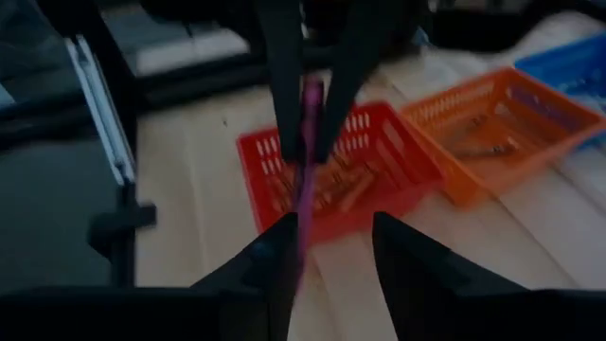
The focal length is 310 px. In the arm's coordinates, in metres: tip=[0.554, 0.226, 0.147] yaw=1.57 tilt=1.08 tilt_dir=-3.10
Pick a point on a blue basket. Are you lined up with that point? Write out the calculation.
Blue basket: at (569, 67)
Where the gripper would land if it went straight down: (337, 334)
Offset right in the picture ≈ 0.303 m
Offset up in the picture ≈ 0.283 m
Picture right, in the arm's axes = (cos(yaw), sin(yaw)) = (cos(1.57), sin(1.57)) = (0.001, 1.000)
Picture up, in the arm's axes = (-sin(yaw), cos(yaw)) = (-1.000, 0.001)
Move = offset right × picture right + offset up × picture up = 0.303 × (0.001, 1.000) + 0.283 × (-1.000, 0.001) = (-0.283, 0.303) m
Goal = tip + move = (0.554, 0.226) + (-0.283, 0.303) = (0.271, 0.529) m
Length of the move = √((-0.283)² + 0.303²) = 0.415 m
Lined up (within 0.02 m)? 0.415 ≥ 0.02, so no
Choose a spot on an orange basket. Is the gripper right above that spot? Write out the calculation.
Orange basket: at (497, 126)
Where the gripper would land if it went straight down: (337, 334)
Offset right in the picture ≈ 0.197 m
Offset up in the picture ≈ 0.211 m
Picture right, in the arm's axes = (cos(yaw), sin(yaw)) = (cos(1.57), sin(1.57)) = (0.001, 1.000)
Picture up, in the arm's axes = (-sin(yaw), cos(yaw)) = (-1.000, 0.001)
Move = offset right × picture right + offset up × picture up = 0.197 × (0.001, 1.000) + 0.211 × (-1.000, 0.001) = (-0.211, 0.197) m
Goal = tip + move = (0.554, 0.226) + (-0.211, 0.197) = (0.343, 0.423) m
Length of the move = √((-0.211)² + 0.197²) = 0.289 m
Lined up (within 0.02 m)? 0.289 ≥ 0.02, so no
